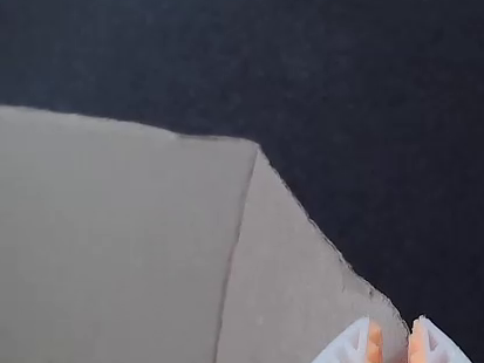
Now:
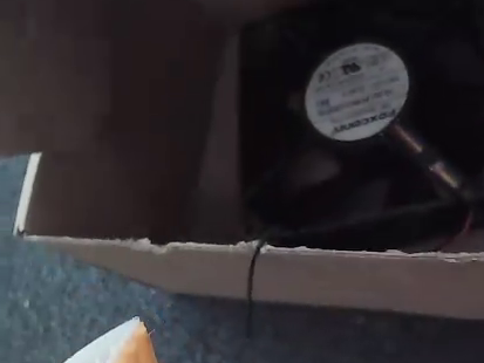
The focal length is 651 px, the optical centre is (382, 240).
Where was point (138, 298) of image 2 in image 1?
out of view
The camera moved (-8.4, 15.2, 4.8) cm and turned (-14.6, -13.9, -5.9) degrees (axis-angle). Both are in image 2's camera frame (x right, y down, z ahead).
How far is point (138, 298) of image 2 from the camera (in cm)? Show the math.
In image 1: out of view, so can't triangulate
Depth by eye: about 26.5 cm
